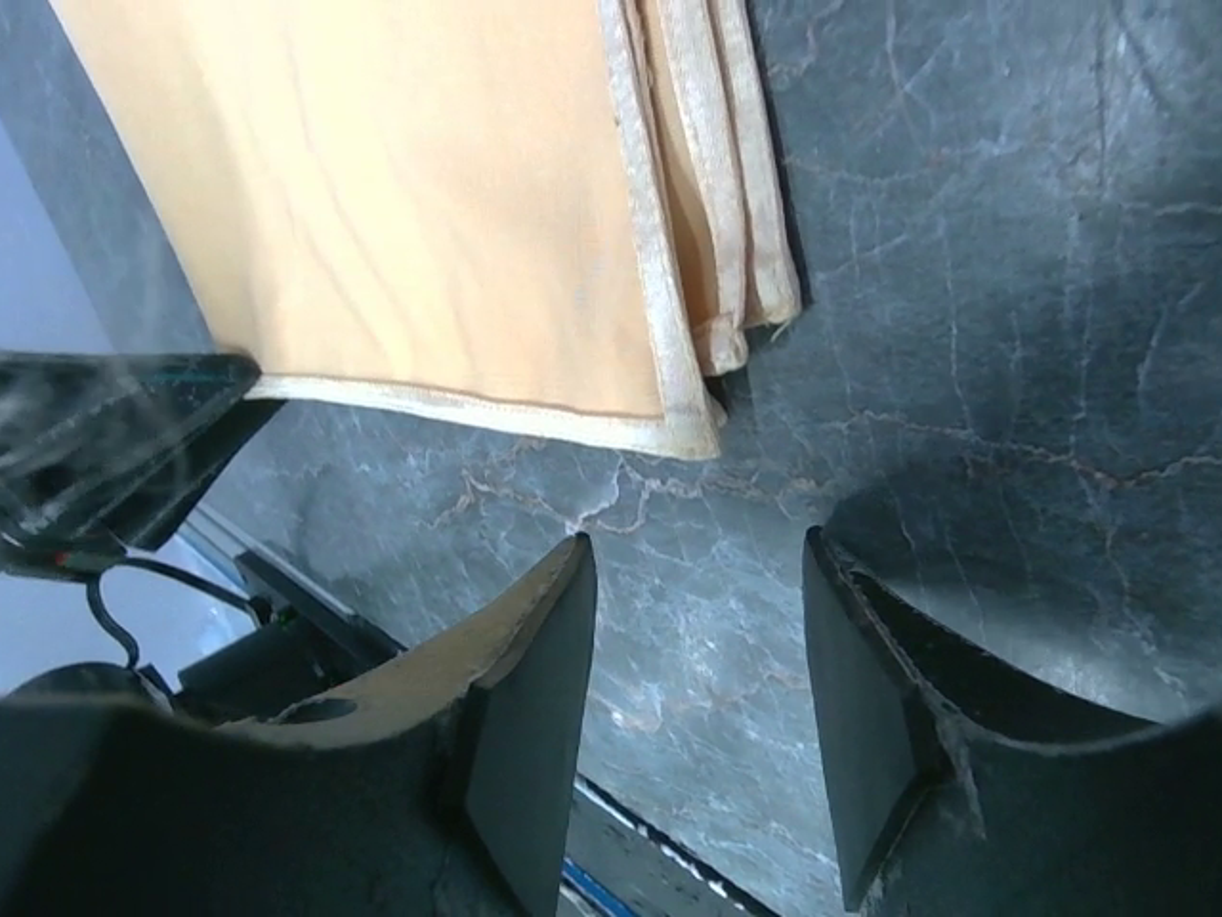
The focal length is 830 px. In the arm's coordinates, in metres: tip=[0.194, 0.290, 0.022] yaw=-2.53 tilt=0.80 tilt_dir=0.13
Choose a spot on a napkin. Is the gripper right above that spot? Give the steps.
Napkin: at (421, 191)
Where the gripper would land: (758, 514)
Error right in the picture ≈ -0.098 m
Error up in the picture ≈ 0.047 m
Picture right, in the arm's axes = (cos(yaw), sin(yaw)) = (cos(-2.53), sin(-2.53)) = (-0.819, -0.574)
Picture up, in the arm's axes = (-sin(yaw), cos(yaw)) = (0.574, -0.819)
Move = error right × picture right + error up × picture up = -0.098 × (-0.819, -0.574) + 0.047 × (0.574, -0.819) = (0.107, 0.018) m
New position = tip + move = (0.194, 0.290) + (0.107, 0.018) = (0.301, 0.308) m
Distance to move = √(0.107² + 0.018²) = 0.109 m
Lined up (within 0.02 m)? 0.109 ≥ 0.02, so no
